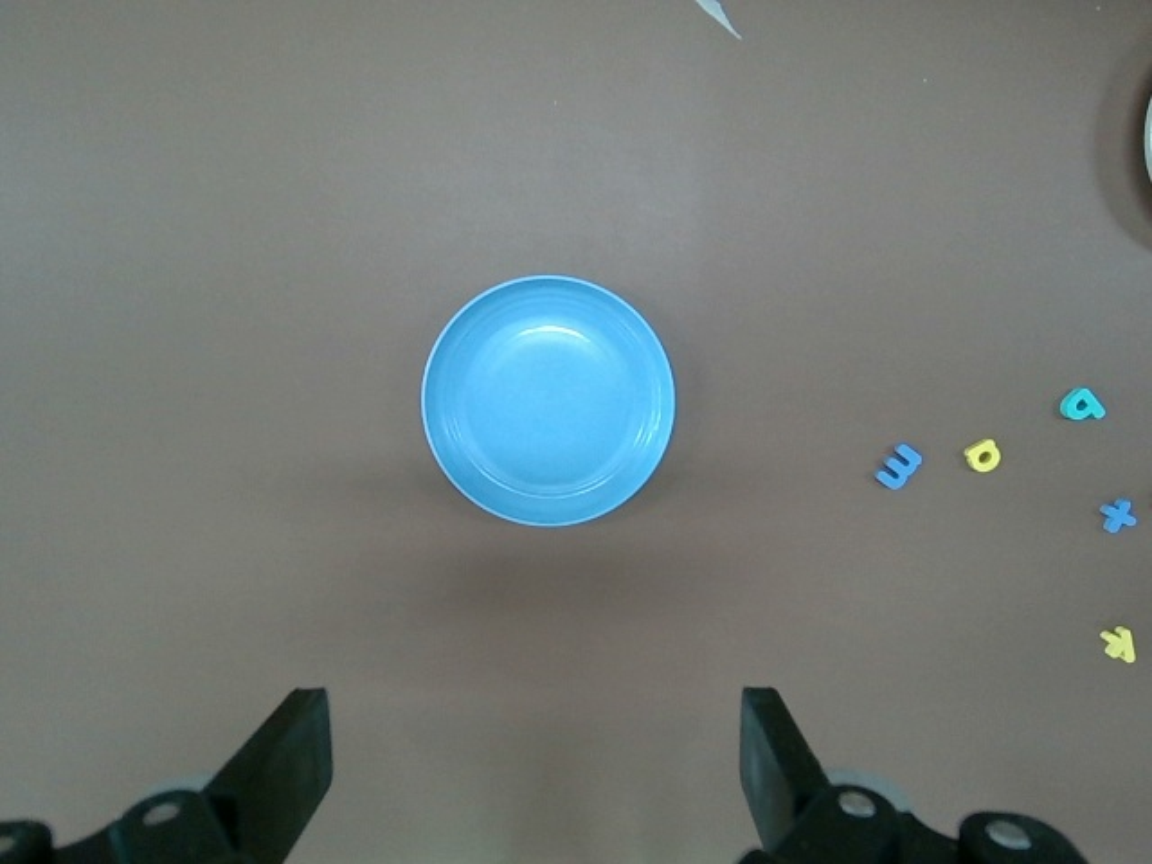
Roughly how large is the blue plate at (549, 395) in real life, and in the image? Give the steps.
Physical size ≈ 19.7 cm
Opposite edges: (422, 400), (674, 400)
Size in pixels = 674 − 422 = 252 px
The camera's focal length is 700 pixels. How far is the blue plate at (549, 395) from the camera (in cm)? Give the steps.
Distance from the camera = focal length × physical size / size in pixels = 700 × 19.7 / 252 = 54.7 cm
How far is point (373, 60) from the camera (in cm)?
52.1
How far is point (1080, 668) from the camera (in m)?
0.624
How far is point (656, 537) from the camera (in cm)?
59.2
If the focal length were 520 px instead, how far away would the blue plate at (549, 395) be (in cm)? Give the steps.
Distance from the camera = focal length × physical size / size in pixels = 520 × 19.7 / 252 = 40.7 cm
